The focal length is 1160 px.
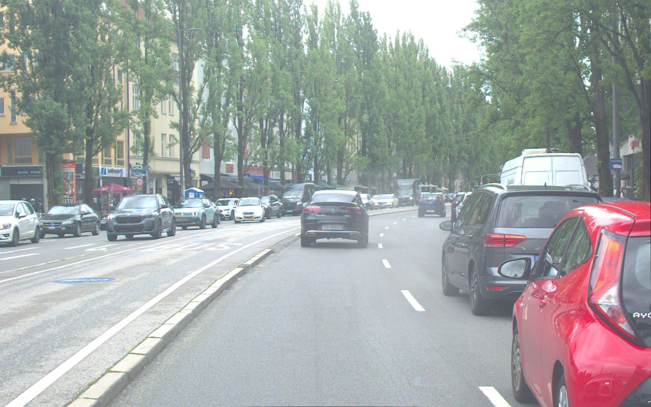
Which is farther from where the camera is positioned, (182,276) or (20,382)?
(182,276)

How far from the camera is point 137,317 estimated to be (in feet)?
41.8

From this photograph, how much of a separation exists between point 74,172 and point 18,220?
29.8m

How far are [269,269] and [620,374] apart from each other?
1734 centimetres

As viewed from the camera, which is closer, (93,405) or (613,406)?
(613,406)

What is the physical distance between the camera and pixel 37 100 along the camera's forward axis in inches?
2722

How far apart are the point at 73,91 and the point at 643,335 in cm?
6640

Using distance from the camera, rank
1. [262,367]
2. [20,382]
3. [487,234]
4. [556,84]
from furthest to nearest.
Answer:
[556,84], [487,234], [262,367], [20,382]

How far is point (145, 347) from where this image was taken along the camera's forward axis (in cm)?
1052

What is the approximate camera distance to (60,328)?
1197 cm

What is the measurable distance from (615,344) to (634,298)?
0.25 m

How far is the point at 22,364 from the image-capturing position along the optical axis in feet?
31.1

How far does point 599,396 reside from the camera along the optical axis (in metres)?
5.46

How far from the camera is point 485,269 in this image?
46.1 ft

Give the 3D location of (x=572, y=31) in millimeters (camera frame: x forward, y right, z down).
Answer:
(39209, 8402, -5648)

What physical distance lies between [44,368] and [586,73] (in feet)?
130

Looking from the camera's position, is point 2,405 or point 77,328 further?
point 77,328

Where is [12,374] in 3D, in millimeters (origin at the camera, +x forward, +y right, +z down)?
(8899, -2382, 1333)

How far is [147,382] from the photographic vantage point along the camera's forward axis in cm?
917

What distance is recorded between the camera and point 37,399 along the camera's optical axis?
7.85 meters

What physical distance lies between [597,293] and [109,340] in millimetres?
6201

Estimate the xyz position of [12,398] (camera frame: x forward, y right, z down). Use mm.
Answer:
(7920, -2120, 1344)

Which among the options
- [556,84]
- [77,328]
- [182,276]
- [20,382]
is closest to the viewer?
[20,382]
